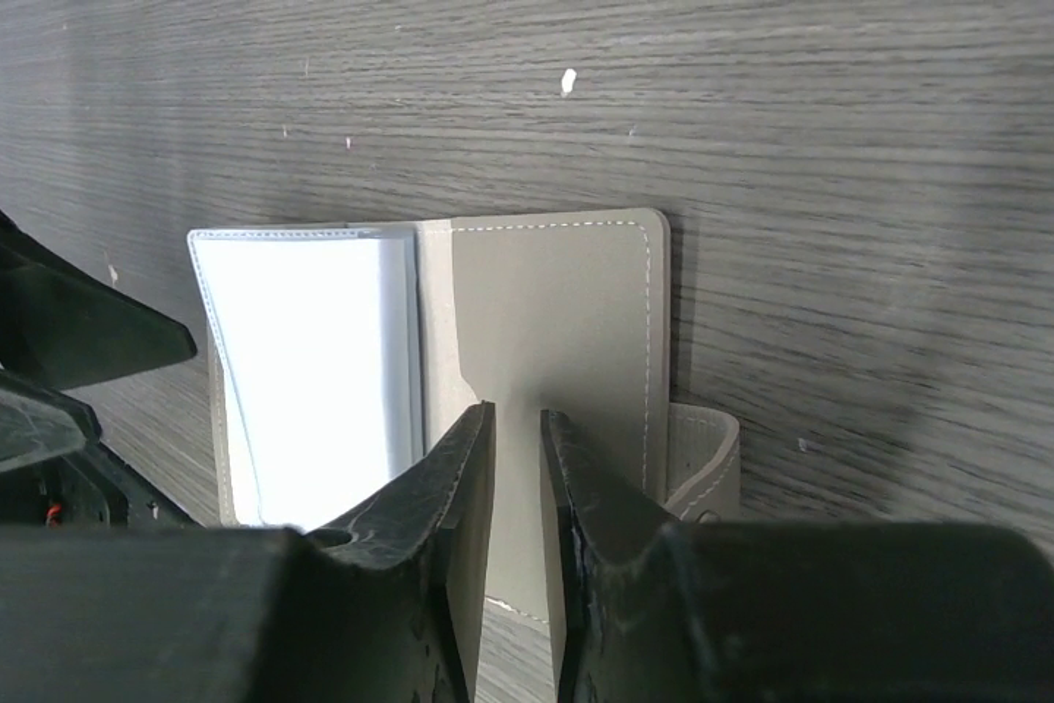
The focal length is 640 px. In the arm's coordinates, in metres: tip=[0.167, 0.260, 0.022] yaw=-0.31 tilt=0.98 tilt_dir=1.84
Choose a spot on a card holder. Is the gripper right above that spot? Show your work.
Card holder: at (546, 324)
Where the gripper would land: (529, 420)
Error right in the image ≈ 0.006 m
Error up in the image ≈ 0.023 m
Image right, in the arm's axes = (cos(yaw), sin(yaw)) = (cos(-0.31), sin(-0.31)) = (0.952, -0.305)
Image up, in the arm's axes = (-sin(yaw), cos(yaw)) = (0.305, 0.952)
Move = error right × image right + error up × image up = 0.006 × (0.952, -0.305) + 0.023 × (0.305, 0.952) = (0.013, 0.020) m
Target = tip + move = (0.167, 0.260) + (0.013, 0.020) = (0.180, 0.280) m
Length of the move = √(0.013² + 0.020²) = 0.024 m
Lined up (within 0.02 m)? 0.024 ≥ 0.02, so no
